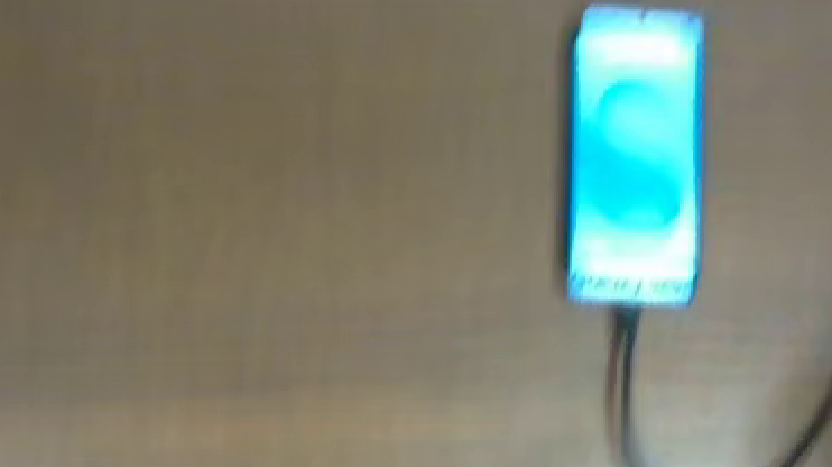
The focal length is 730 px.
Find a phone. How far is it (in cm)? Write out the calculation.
Location: (638, 113)
Opposite edges: (633, 304), (639, 7)
Span in pixels = sqrt((639 - 633)^2 + (304 - 7)^2) = 297 px
Physical span: about 17.5 cm
Depth = focal length * physical span / span in pixels = 730 * 17.5 / 297 = 43.0 cm
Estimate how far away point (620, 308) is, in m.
0.416
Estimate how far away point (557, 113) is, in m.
0.421
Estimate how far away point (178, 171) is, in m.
0.402
